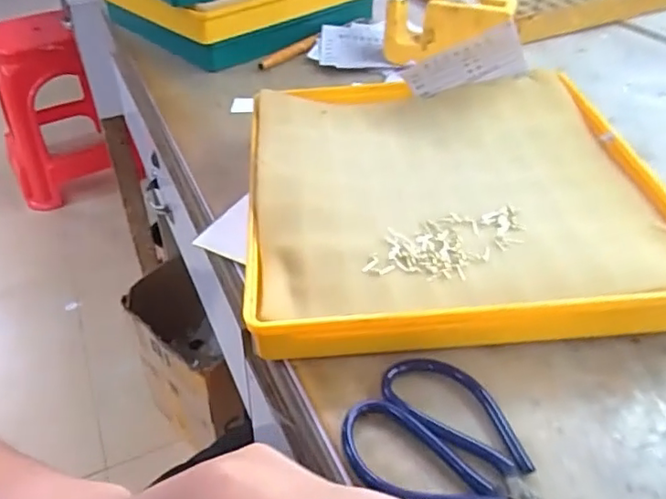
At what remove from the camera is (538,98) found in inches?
19.72

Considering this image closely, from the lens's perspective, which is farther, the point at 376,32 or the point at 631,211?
the point at 376,32

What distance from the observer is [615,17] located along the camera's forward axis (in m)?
0.751

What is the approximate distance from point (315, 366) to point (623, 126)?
1.314 ft

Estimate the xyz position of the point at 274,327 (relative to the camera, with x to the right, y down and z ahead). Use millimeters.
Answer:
(-32, 42, 315)

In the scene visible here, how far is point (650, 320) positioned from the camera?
34.0cm

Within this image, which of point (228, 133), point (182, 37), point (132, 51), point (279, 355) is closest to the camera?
point (279, 355)

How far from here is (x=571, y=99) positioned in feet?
1.600

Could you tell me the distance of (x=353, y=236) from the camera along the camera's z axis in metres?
0.375

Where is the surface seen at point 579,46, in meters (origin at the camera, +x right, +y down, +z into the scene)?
(0.293, -0.242, 0.704)

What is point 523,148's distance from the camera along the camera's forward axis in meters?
0.452

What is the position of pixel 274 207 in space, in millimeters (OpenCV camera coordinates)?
(-39, -28, 381)

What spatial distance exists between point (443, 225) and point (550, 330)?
9.3 cm

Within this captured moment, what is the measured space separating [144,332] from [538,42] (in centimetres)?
71.4

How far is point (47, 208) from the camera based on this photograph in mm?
1683

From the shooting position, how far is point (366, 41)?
0.691m

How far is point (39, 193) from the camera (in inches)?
65.98

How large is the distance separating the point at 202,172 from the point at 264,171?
0.111m

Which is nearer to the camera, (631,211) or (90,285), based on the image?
(631,211)

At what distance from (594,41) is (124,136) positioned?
2.399ft

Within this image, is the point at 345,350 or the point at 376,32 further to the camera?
the point at 376,32

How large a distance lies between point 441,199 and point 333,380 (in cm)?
15.2

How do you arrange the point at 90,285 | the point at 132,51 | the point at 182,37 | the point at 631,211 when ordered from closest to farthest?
the point at 631,211
the point at 182,37
the point at 132,51
the point at 90,285
